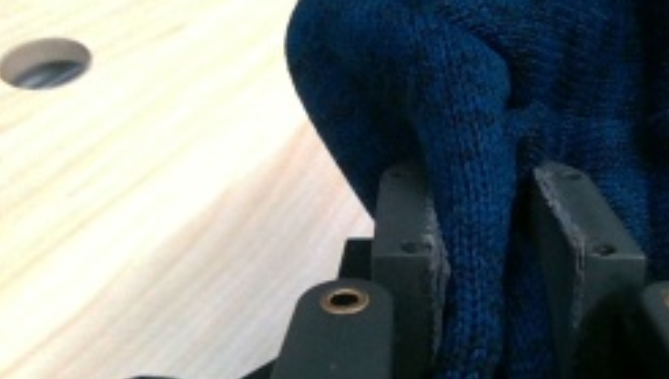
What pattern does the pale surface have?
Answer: Wood grain
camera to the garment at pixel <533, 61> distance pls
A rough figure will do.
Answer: I'd say 0.10 m.
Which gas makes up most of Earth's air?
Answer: Nitrogen
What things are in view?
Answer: Blue knit fabric, dark gripper jaws, wooden surface with a round hole
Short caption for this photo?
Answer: Gripper holding blue knitted fabric
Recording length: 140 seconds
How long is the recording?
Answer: The recording is 140 seconds long.
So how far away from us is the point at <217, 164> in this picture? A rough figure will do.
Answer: Somewhere near 0.34 m.
